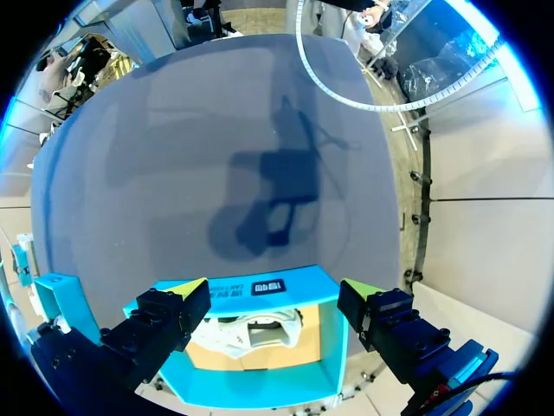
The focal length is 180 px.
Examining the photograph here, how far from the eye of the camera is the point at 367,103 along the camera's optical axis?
14.74 inches

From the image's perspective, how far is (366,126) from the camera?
0.37 metres

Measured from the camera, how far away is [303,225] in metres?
0.36

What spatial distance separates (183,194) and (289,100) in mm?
310

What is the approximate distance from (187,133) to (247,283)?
335 millimetres

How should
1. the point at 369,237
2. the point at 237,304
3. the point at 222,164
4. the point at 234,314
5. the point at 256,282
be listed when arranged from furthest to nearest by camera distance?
the point at 369,237, the point at 222,164, the point at 256,282, the point at 237,304, the point at 234,314

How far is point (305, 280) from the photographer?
30.1cm

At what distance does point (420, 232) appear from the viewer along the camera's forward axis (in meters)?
1.23

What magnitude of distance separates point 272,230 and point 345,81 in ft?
1.40

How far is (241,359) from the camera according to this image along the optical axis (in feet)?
1.16

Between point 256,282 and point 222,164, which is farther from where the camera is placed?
point 222,164

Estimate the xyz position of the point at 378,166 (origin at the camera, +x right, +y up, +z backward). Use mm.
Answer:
(245, 107, -378)

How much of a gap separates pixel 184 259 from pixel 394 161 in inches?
60.15

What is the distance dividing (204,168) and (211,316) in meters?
0.27

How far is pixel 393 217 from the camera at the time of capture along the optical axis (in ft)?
1.26

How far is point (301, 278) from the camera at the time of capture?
0.31 metres

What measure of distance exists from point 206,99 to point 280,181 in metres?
0.26

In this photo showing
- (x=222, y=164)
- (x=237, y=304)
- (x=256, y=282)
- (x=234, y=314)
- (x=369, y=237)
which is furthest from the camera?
(x=369, y=237)

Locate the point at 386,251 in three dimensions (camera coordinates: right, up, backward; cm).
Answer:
(27.2, -9.7, -38.4)

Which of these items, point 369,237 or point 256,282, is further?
point 369,237

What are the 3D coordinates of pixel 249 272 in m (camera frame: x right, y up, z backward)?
(-0.053, -0.123, -0.356)

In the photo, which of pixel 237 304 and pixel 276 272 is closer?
pixel 237 304

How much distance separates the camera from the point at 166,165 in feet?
1.11
